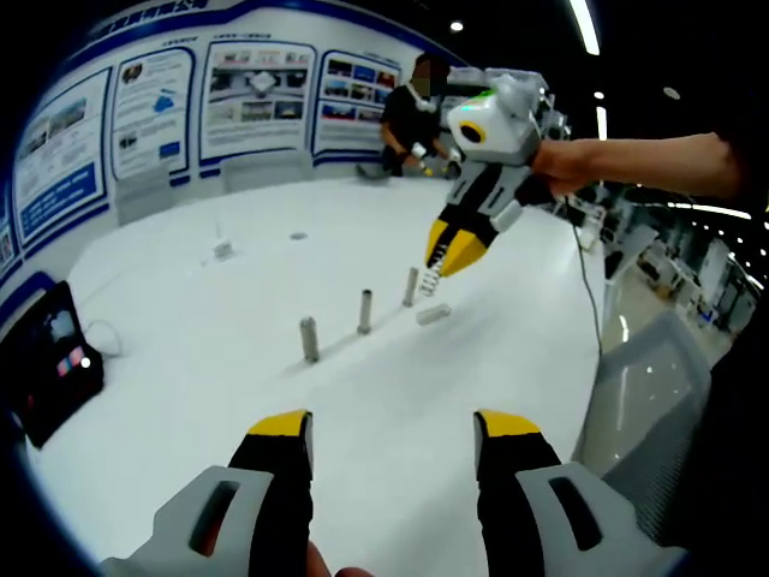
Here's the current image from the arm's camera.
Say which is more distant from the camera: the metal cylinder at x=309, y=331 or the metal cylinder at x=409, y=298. The metal cylinder at x=409, y=298
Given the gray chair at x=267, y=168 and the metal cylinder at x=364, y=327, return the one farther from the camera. The gray chair
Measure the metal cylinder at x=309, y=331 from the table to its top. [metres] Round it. ~0.06 m
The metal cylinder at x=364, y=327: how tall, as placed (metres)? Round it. ~0.06 m
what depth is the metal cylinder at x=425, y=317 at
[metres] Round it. ~0.34 m
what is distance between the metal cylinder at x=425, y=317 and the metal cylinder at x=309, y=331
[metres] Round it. ~0.16 m
